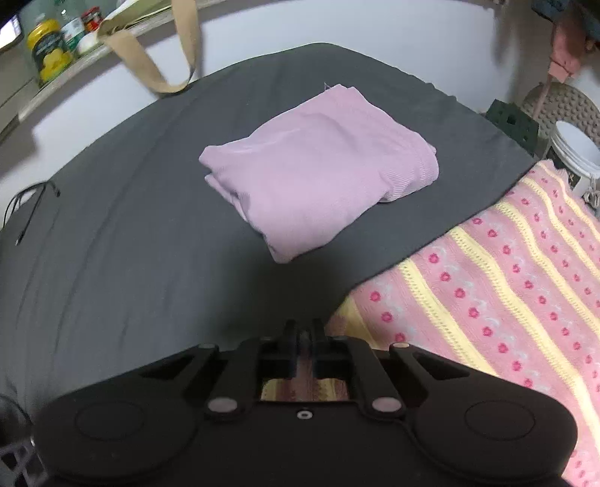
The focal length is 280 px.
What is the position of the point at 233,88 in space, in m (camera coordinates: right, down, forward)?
(-0.108, -0.253, 0.351)

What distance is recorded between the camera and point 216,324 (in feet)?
0.604

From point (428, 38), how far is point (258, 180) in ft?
2.452

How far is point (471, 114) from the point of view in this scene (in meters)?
0.263

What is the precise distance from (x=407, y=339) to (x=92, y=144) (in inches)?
21.81

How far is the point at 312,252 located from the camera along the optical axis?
203 millimetres

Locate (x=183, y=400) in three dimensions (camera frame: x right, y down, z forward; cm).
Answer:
(-2.9, 3.4, 5.6)

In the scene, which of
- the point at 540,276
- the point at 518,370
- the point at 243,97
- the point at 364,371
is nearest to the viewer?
the point at 364,371

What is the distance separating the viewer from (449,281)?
17.1 centimetres

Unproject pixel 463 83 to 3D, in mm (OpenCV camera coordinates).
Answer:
(556, -621, 727)

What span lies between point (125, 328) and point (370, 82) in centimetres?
39.9

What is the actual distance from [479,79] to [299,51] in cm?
79.8

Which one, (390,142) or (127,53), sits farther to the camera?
(127,53)

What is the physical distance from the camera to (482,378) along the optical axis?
6.1 cm

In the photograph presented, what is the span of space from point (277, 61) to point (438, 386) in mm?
499

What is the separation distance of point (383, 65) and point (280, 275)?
373mm

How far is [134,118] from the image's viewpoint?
1.208 ft

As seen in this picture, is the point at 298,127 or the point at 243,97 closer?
the point at 298,127

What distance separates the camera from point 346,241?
204mm

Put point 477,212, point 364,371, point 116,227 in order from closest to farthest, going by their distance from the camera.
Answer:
1. point 364,371
2. point 477,212
3. point 116,227

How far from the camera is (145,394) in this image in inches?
2.10

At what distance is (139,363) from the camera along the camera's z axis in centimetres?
17.3

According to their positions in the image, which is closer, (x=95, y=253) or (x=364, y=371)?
(x=364, y=371)
